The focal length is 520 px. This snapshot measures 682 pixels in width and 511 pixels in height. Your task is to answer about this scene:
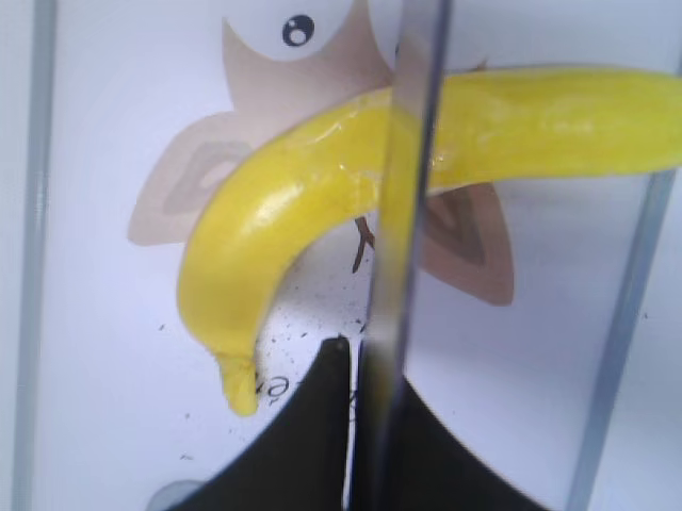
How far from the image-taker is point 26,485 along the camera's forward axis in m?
0.212

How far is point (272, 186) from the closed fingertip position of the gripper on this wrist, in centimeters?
6.2

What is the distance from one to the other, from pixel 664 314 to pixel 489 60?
4.43 inches

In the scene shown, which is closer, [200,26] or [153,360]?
[200,26]

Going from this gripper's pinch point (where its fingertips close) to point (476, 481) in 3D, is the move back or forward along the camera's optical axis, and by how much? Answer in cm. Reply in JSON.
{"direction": "back", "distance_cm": 5.3}

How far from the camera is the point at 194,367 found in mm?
199

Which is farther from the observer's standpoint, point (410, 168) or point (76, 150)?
point (76, 150)

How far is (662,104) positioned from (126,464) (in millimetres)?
222

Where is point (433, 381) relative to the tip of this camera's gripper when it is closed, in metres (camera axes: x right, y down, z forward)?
(0.031, 0.020, 0.075)

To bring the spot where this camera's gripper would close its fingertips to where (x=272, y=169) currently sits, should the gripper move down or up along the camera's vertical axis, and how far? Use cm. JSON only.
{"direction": "up", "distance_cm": 5.3}

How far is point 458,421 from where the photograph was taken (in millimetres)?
197

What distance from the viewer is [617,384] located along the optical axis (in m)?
0.194

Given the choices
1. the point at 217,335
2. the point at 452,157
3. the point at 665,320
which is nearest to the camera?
the point at 452,157

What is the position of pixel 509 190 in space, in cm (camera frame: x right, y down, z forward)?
(5.7, -1.7, 18.1)

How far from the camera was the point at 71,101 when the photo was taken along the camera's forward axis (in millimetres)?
183

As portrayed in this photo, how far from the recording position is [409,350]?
0.193 meters

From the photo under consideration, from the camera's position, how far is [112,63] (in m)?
0.180

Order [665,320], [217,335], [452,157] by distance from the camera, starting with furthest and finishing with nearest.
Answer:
[665,320] → [217,335] → [452,157]

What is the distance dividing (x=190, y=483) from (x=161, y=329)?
6.4cm

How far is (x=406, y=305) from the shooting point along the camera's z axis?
0.616 feet

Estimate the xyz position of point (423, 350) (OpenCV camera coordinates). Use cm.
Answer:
(2.9, 4.1, 19.3)

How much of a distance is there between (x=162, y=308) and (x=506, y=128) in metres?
0.135

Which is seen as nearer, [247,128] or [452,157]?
[452,157]

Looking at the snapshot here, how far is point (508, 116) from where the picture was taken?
0.145 meters

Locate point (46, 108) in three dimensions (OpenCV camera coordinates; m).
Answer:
(-0.104, -0.046, 0.184)

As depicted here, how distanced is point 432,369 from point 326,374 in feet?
0.346

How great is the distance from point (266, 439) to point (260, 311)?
93 mm
